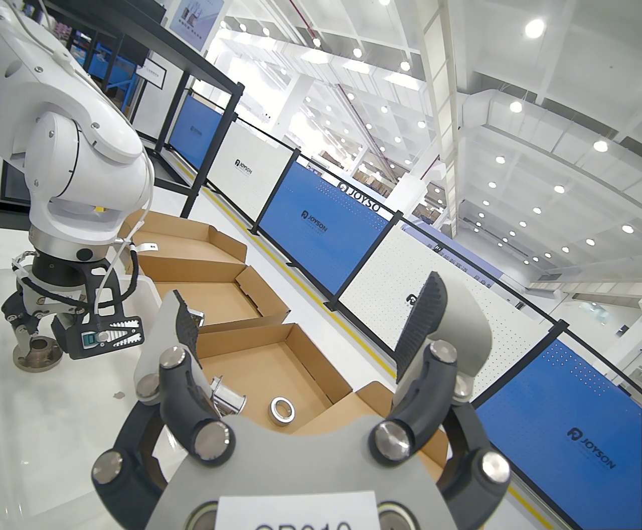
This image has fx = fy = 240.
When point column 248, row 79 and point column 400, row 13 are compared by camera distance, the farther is point column 248, row 79.
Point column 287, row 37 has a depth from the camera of 4.26 m.
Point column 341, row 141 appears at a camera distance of 5.69 m.
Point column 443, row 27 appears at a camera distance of 2.10 m.
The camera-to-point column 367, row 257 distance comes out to 1.03 m.
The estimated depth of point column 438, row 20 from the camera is 2.03 m.
